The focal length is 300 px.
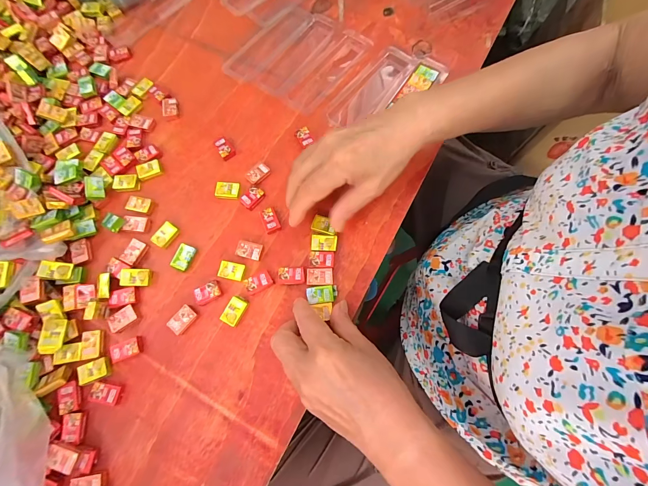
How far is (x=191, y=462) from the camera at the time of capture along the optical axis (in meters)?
0.263

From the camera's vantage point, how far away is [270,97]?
1.194 ft

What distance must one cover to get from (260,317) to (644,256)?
280 mm

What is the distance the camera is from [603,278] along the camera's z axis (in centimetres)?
18.3

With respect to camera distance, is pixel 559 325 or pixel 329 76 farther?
pixel 329 76

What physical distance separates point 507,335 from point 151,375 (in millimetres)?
309

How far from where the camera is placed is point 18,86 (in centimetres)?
35.5

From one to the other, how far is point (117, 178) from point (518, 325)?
16.08 inches

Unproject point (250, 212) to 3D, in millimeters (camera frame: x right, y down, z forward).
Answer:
(-79, -33, 325)

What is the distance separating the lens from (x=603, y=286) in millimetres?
183

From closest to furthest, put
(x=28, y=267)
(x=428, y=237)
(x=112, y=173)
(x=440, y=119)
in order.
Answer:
1. (x=440, y=119)
2. (x=28, y=267)
3. (x=112, y=173)
4. (x=428, y=237)

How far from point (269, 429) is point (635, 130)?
36.2 cm

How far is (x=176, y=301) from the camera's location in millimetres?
302

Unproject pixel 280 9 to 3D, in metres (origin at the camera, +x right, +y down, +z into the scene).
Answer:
(-0.059, -0.313, 0.405)

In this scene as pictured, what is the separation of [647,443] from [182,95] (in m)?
0.483

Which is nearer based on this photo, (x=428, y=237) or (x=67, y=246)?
(x=67, y=246)

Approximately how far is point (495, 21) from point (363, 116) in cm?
22.4

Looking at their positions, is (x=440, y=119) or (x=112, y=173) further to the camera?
(x=112, y=173)

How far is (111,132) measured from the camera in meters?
0.354

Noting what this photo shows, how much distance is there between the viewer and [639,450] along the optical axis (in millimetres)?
142

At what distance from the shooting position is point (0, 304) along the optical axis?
273 mm

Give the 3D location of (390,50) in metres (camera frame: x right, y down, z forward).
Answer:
(0.084, -0.243, 0.382)

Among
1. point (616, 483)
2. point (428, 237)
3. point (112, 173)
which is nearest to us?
point (616, 483)
